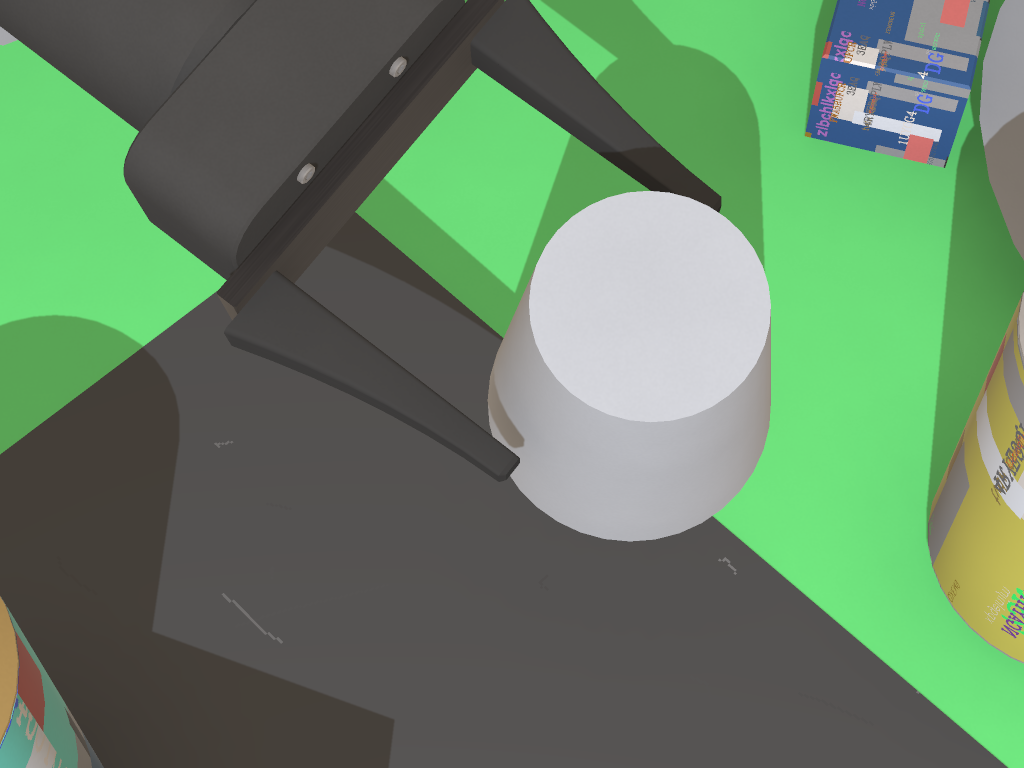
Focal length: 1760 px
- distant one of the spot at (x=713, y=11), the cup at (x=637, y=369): The spot at (x=713, y=11)
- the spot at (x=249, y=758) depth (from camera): 44.8 cm
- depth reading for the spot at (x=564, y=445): 40.0 cm
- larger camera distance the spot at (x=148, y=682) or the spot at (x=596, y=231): The spot at (x=148, y=682)
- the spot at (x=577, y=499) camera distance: 42.8 cm
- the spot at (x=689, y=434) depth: 38.0 cm
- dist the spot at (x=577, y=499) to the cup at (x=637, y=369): 6.5 cm
